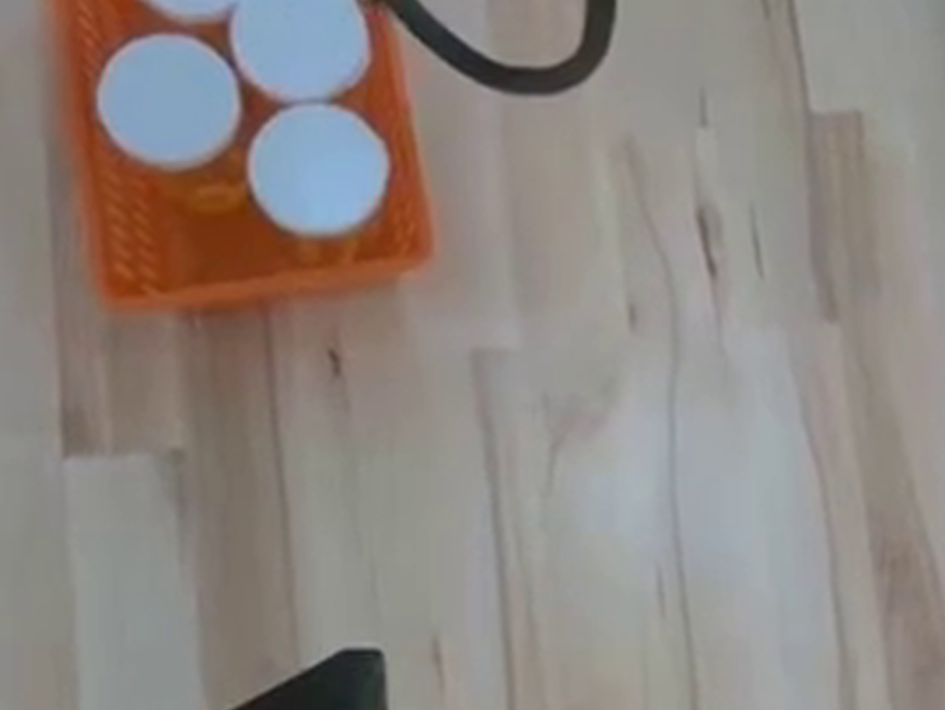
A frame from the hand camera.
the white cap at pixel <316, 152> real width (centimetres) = 5
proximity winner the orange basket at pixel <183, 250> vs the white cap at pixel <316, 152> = white cap
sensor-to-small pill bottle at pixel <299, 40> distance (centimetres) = 38
